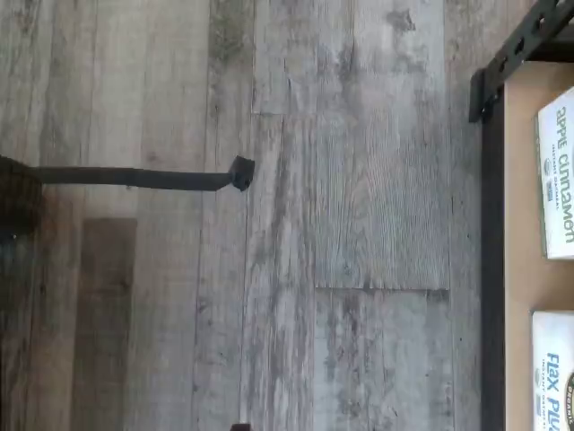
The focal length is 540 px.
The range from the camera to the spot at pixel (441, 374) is 20.3in.
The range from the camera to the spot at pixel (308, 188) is 21.6in.
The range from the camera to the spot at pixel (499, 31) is 21.9in.
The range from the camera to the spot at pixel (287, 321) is 21.0in.
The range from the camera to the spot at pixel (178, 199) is 21.9in.
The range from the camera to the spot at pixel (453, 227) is 20.9in.
